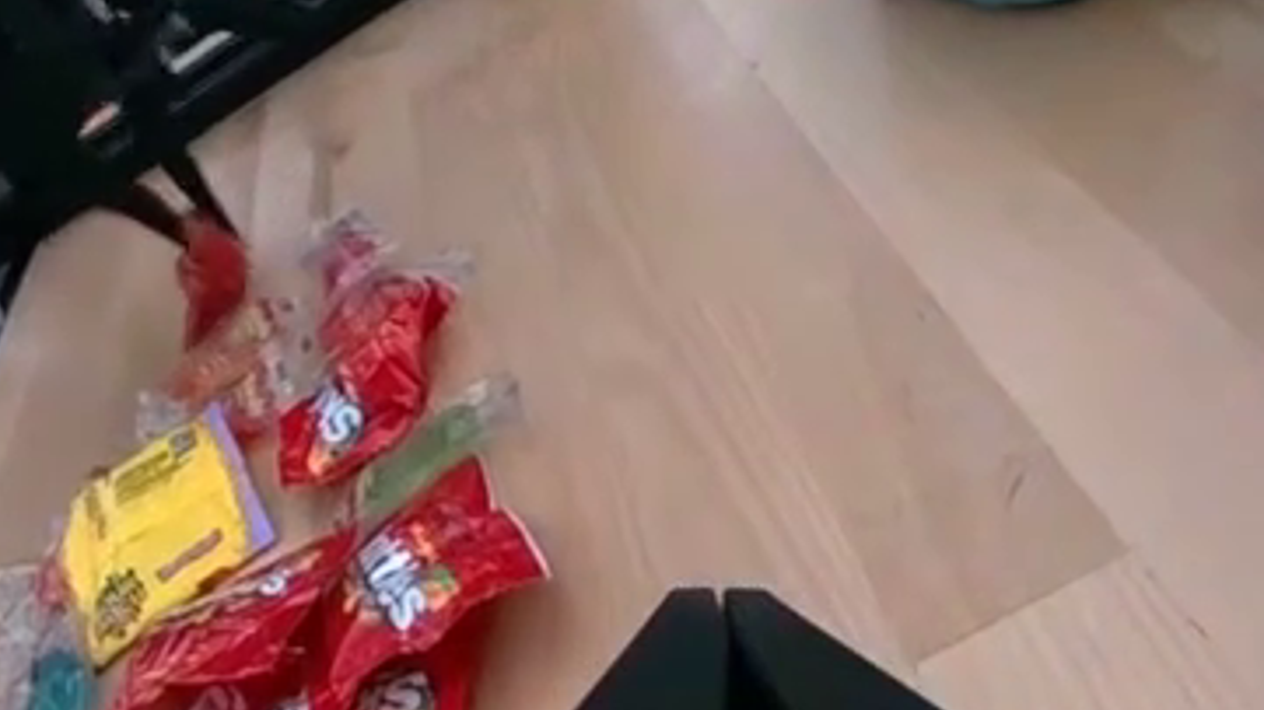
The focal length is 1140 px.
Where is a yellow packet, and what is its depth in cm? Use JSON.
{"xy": [169, 526], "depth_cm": 38.0}
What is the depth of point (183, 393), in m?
0.456
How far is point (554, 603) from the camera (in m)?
0.289
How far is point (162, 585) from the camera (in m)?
0.367
